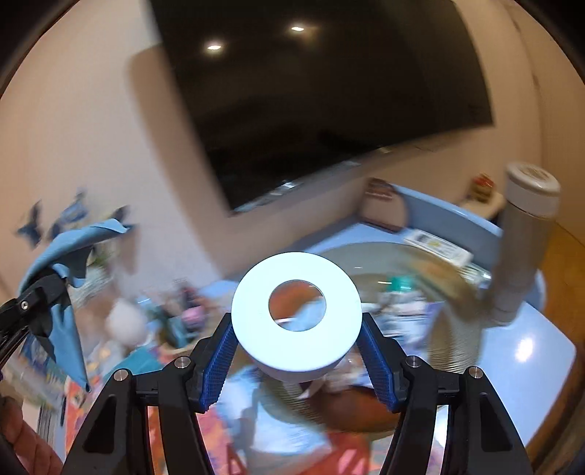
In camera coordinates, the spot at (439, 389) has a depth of 6 cm.
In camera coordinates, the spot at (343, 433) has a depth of 18 cm.
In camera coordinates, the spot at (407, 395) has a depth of 6 cm.
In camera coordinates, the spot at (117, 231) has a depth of 33 cm.
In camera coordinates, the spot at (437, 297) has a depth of 28 cm.
